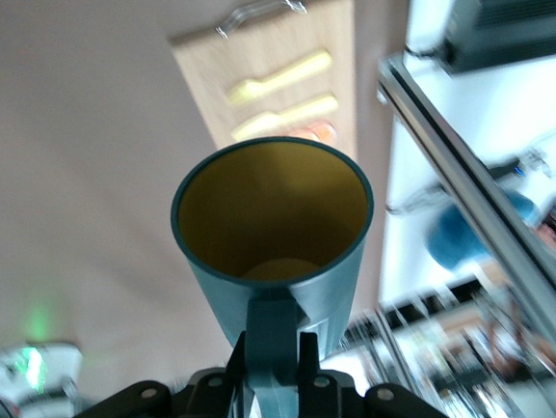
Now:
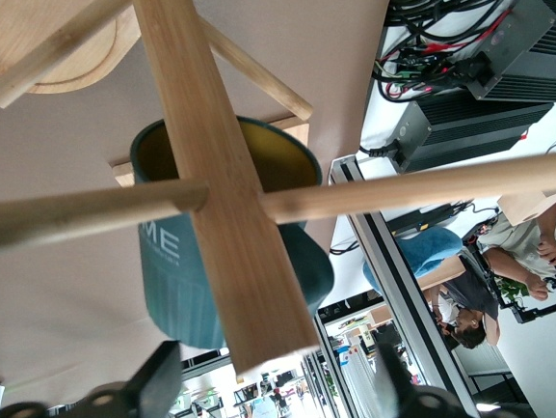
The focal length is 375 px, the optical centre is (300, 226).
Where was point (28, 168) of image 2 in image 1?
[100, 37]
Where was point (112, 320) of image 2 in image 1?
[174, 275]
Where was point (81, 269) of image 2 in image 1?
[145, 192]
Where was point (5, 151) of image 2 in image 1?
[81, 11]
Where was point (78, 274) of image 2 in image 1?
[143, 198]
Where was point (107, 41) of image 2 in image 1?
out of view
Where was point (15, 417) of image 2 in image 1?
on the gripper
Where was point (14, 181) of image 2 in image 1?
[89, 54]
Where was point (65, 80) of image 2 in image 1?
out of view
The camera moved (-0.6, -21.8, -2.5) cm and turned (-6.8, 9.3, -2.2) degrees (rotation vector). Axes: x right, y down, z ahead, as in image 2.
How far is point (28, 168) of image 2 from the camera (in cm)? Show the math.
Same point in image 1: (100, 37)
Lens distortion: small
Without the rotation = (100, 37) rotated by (6.8, -9.3, 2.2) degrees = (3, -60)
Shift in y = -60 - 168 = -228 px
Pixels from centre = -60 - 226 = -286 px
Depth = (focal length · move down - pixels from centre · move ahead) / shift = (375 · (-21.8) - (-286) · (-2.5)) / (-228) = (-8175 - 715) / (-228) = -8890 / (-228) = 39.0 cm
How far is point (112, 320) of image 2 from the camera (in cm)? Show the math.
Same point in image 1: (174, 275)
Lens distortion: small
Without the rotation = (174, 275) rotated by (6.8, -9.3, 2.2) degrees = (102, 226)
Shift in y = 226 - 320 = -94 px
Pixels from centre = 226 - 226 = 0 px
Depth = (focal length · move down - pixels from centre · move ahead) / shift = (375 · (-21.8) - 0 · (-2.5)) / (-94) = (-8175 - 0) / (-94) = -8175 / (-94) = 87.0 cm
